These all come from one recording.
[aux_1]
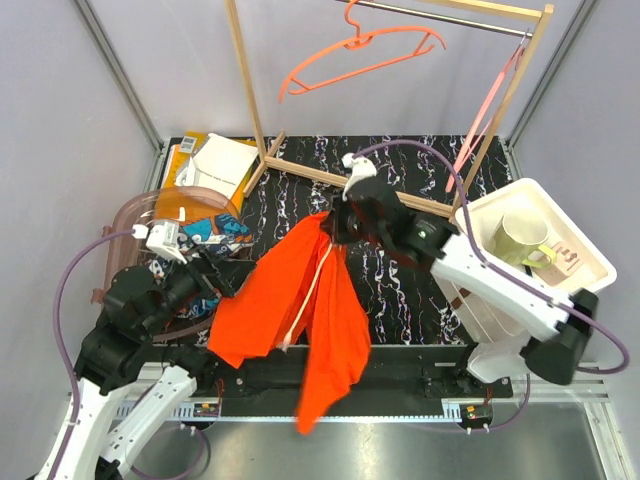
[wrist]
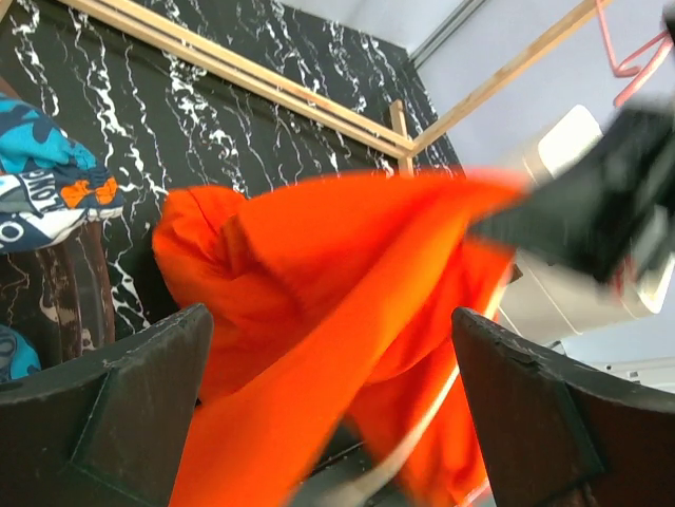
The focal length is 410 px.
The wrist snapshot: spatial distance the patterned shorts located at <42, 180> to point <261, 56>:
50cm.
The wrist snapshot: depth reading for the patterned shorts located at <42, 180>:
25cm.
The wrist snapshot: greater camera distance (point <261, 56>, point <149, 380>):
Point <261, 56>.
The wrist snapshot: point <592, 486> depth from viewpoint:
7cm.
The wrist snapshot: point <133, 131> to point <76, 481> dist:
48cm.
